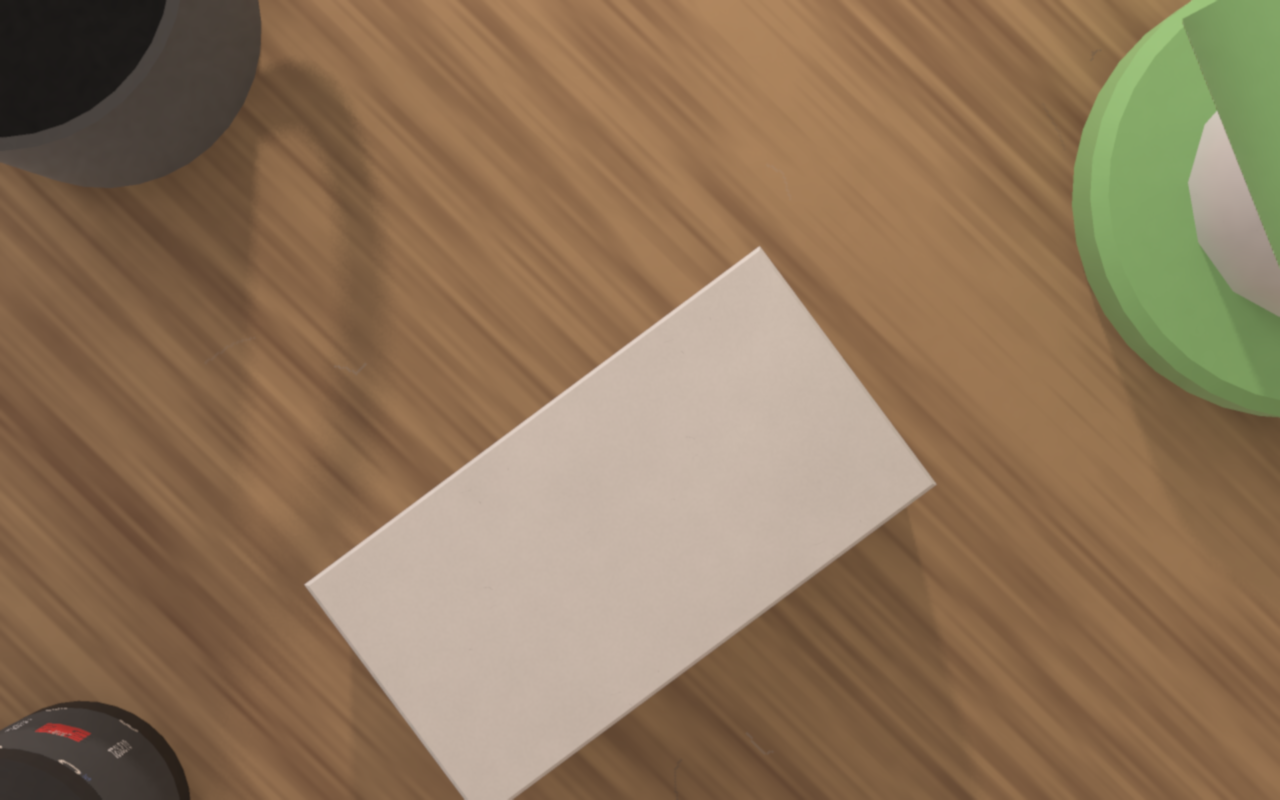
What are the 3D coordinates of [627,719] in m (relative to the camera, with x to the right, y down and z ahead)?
(-0.003, 0.088, 0.672)

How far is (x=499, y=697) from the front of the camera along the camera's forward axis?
0.58 m

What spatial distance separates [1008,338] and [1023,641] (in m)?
0.08

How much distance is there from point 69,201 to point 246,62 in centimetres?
6.5

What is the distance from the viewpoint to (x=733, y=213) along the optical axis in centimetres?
67.1

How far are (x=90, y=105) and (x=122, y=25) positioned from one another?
0.02 meters

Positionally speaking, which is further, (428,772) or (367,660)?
(428,772)

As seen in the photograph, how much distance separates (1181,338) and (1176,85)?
0.216 feet

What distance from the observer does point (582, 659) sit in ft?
1.91

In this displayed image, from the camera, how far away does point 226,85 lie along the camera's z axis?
2.095ft

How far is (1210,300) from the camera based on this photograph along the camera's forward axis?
2.087 ft

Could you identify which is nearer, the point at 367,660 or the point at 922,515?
the point at 367,660

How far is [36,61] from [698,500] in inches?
9.03

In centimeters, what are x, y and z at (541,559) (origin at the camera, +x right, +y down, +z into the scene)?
(-2.3, 3.8, 58.1)

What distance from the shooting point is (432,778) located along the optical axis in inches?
26.48

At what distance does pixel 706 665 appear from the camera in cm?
67.2

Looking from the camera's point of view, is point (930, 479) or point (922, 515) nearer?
point (930, 479)

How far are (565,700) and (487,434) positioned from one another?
11.2cm

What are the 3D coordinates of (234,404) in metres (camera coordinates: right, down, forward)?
(-0.111, 0.001, 0.671)

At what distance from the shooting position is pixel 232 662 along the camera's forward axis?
0.67m

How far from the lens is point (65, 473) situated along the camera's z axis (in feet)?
2.20
